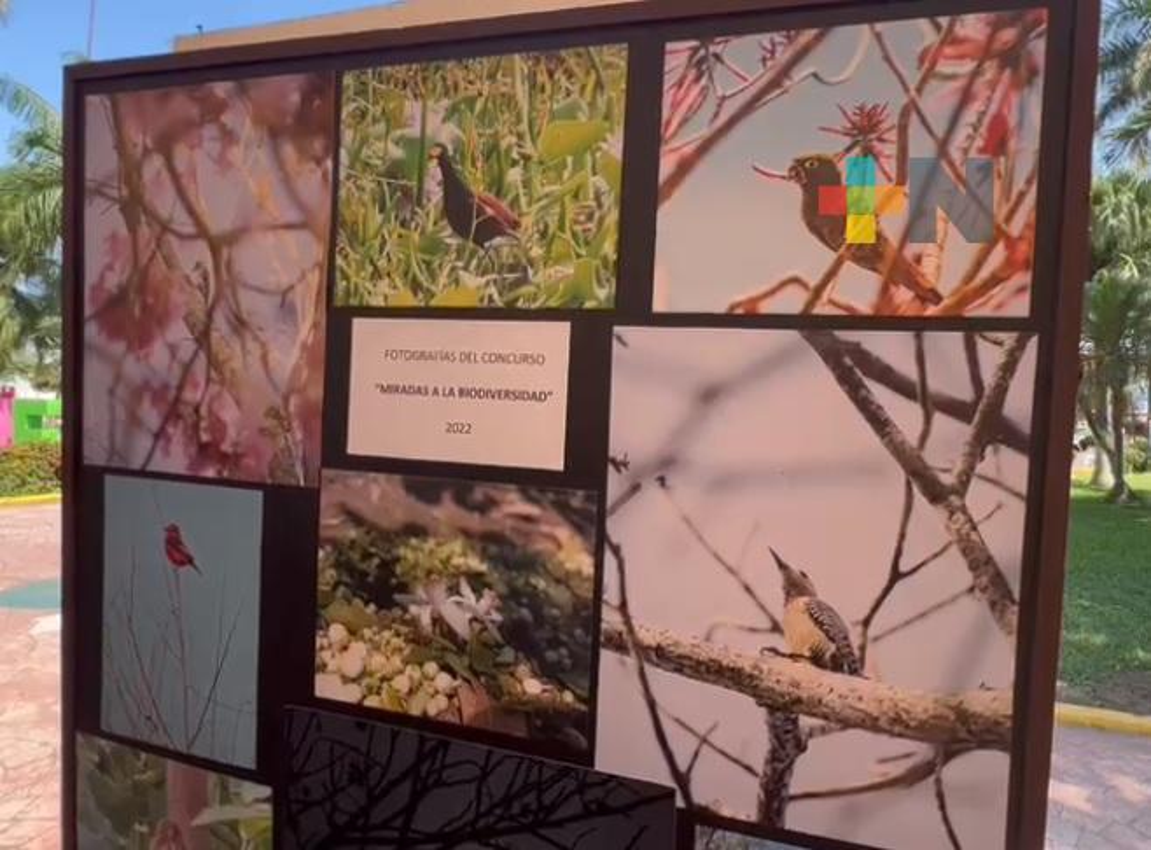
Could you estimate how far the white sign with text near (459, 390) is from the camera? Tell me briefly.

1.43 m.

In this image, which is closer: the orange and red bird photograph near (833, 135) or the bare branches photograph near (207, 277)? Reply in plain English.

The orange and red bird photograph, by the look of it.

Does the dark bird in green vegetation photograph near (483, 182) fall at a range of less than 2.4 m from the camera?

yes

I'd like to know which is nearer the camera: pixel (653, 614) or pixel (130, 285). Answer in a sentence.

Pixel (653, 614) is the nearer one.

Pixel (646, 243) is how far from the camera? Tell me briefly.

Maybe 1.34 m.

